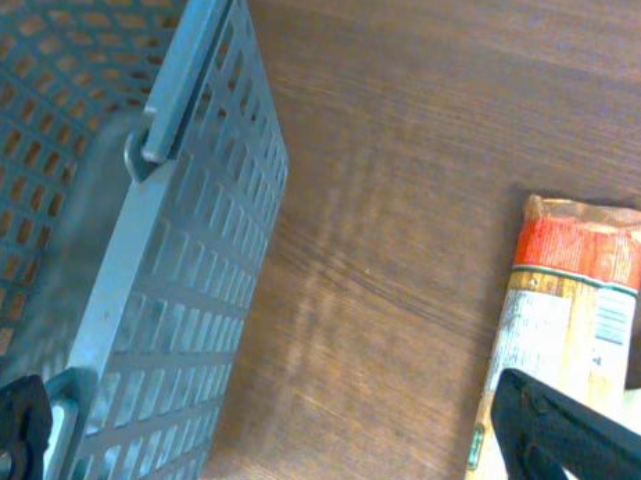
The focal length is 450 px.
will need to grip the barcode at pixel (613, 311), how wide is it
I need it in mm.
26 millimeters

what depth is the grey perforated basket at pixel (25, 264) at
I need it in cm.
44.3 centimeters

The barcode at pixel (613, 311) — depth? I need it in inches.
12.9 inches

